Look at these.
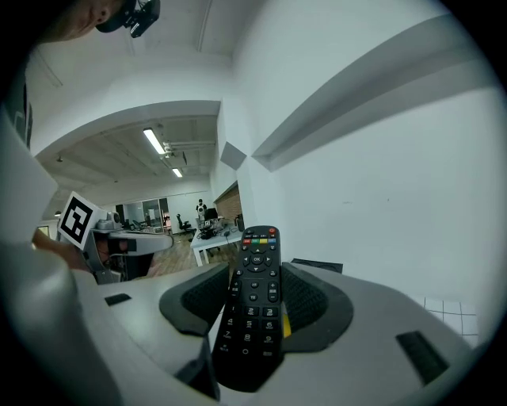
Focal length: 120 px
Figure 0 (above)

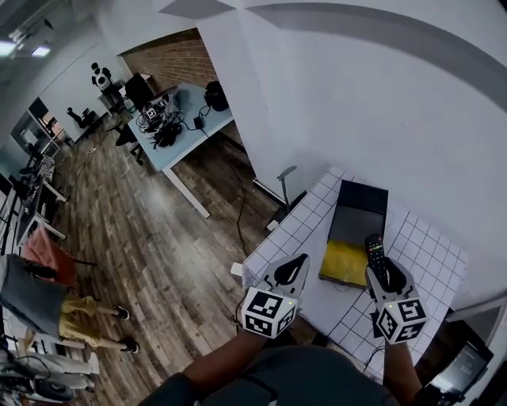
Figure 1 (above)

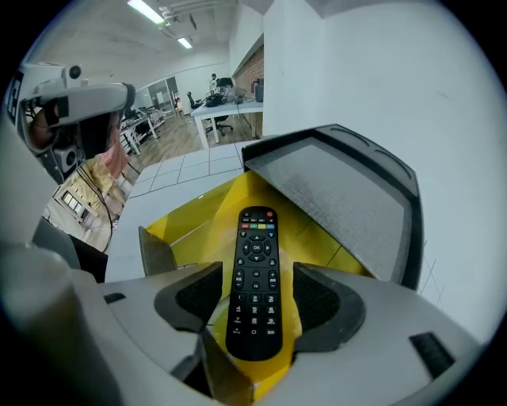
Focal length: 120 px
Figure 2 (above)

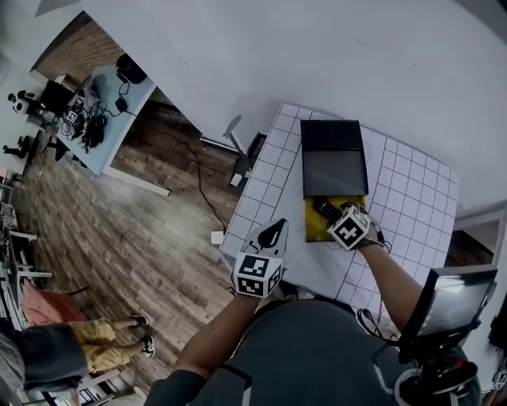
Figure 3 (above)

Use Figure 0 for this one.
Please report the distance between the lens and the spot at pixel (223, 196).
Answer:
3440 mm
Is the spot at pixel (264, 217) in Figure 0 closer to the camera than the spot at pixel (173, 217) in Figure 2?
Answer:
Nope
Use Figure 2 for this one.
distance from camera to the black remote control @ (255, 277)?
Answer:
98 mm
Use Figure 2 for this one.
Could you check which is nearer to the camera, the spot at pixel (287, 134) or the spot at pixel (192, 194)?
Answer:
The spot at pixel (287, 134)
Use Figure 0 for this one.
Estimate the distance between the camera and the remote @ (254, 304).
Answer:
81 mm
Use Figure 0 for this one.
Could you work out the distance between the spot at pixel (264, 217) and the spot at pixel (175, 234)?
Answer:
6382 mm
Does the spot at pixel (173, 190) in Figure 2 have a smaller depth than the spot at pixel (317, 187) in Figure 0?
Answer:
Yep
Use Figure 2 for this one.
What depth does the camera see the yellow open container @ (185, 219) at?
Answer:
134 mm
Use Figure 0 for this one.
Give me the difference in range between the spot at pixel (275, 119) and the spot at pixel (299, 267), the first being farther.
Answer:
473 mm
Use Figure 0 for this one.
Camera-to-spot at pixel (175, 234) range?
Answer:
5485 mm
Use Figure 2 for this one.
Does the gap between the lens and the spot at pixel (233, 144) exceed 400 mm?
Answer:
Nope
